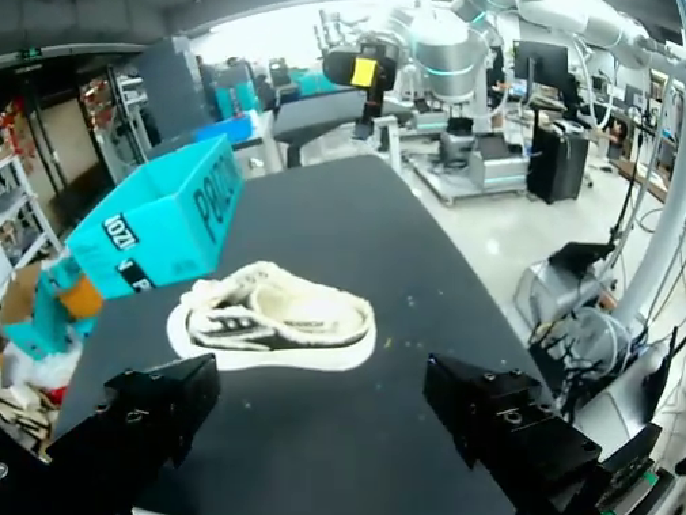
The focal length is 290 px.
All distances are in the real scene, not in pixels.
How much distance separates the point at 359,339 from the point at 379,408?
0.245ft

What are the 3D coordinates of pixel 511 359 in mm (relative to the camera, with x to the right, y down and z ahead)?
(190, 112, 267)

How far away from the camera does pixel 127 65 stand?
2732mm

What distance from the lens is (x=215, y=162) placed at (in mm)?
550

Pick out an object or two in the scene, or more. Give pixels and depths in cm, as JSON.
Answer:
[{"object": "shoe", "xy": [271, 321], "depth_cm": 24.9}, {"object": "shoebox", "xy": [155, 216], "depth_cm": 36.9}]

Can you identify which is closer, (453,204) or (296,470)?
(296,470)

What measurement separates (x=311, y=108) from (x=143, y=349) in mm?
1799

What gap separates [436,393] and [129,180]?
31.94 inches

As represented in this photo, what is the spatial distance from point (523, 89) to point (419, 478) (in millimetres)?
2470

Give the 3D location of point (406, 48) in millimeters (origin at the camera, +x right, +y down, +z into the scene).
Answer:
(118, -358, 391)

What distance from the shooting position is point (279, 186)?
2.299 ft

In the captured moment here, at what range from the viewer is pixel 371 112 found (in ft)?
1.295

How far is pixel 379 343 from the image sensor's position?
318 millimetres

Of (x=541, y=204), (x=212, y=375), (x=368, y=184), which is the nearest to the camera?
(x=212, y=375)

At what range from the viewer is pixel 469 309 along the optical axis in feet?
1.095

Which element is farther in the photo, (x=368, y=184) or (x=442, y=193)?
(x=442, y=193)

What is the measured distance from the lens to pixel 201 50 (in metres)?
3.485

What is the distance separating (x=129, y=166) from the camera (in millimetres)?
2991
